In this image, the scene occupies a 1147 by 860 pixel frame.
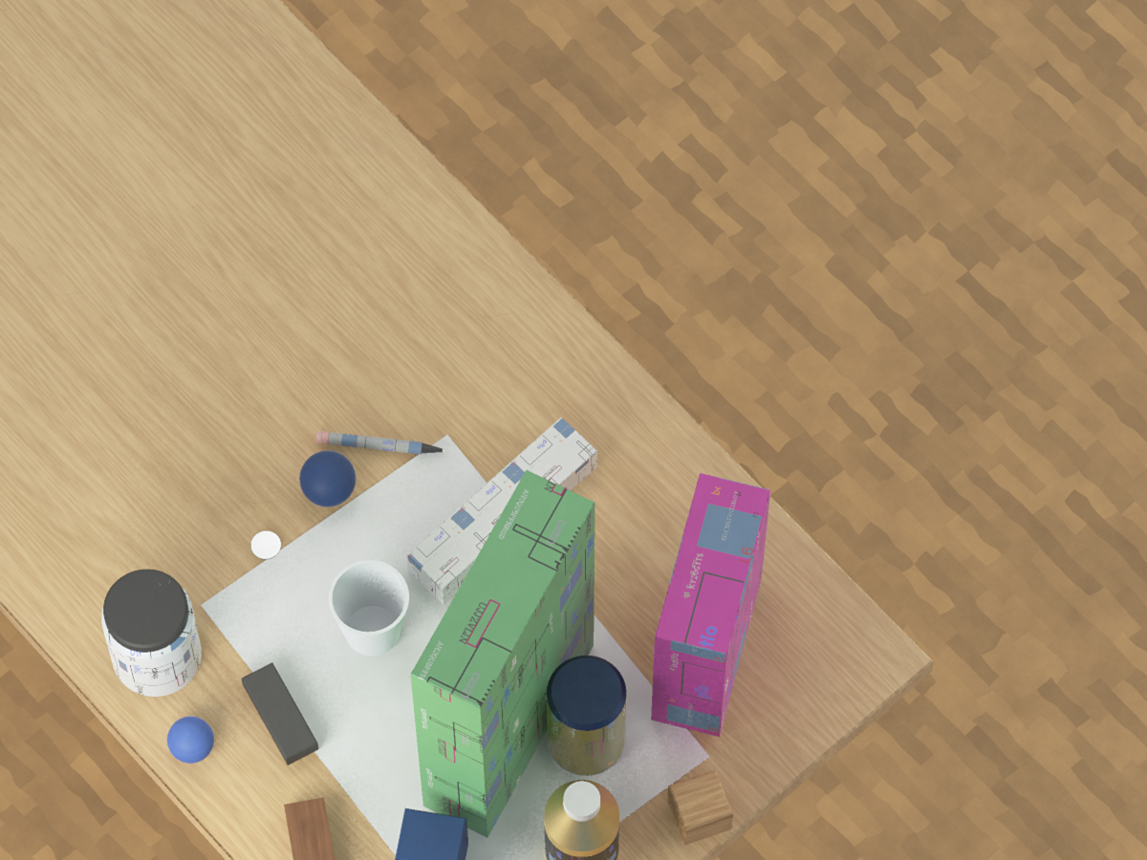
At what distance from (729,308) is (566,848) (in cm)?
109.9

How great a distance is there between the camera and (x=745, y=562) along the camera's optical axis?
143.86 inches

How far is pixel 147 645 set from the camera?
12.192ft

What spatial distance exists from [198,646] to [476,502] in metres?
0.269

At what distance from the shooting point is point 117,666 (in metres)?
3.788

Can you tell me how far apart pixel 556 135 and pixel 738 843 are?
80.2 centimetres

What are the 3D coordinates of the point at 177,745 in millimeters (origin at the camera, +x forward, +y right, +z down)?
(3769, -333, 265)

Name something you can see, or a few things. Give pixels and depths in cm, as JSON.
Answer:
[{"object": "ball", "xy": [327, 479], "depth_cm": 385.0}]

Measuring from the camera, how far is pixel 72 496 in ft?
12.781

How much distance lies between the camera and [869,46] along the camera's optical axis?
476.6 centimetres

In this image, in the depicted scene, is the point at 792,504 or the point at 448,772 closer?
the point at 448,772

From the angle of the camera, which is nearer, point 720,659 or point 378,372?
point 720,659

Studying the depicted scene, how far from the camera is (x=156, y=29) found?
4078 millimetres

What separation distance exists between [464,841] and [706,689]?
0.237 metres

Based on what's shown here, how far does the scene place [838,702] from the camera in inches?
150.39

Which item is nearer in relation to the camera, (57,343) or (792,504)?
(57,343)

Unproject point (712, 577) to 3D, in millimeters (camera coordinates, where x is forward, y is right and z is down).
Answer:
(3649, 113, 120)

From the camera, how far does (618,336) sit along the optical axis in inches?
182.34
